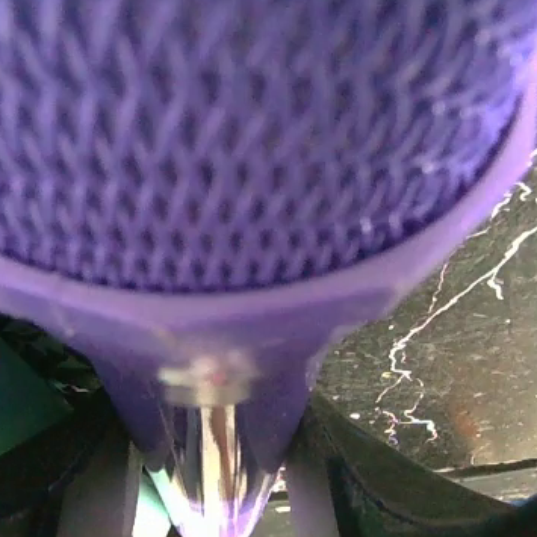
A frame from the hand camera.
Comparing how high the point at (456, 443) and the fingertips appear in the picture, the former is lower.
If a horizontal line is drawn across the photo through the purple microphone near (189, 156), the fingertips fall below it.
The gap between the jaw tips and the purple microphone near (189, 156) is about 109 mm.
